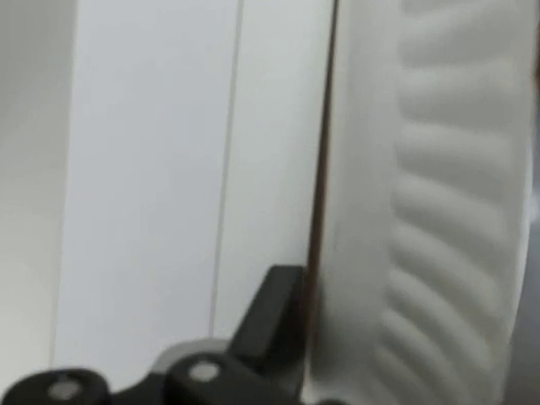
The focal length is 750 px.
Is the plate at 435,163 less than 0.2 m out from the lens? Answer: yes
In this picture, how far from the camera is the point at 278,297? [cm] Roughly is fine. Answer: It's 14 cm away.
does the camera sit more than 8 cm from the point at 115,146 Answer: yes
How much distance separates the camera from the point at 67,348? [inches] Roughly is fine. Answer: Approximately 6 in.
